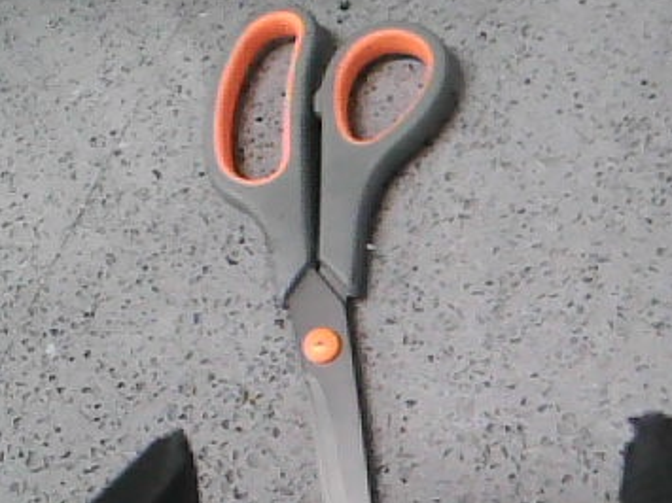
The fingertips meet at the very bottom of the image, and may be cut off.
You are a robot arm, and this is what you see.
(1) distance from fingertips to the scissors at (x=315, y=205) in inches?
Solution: 6.4
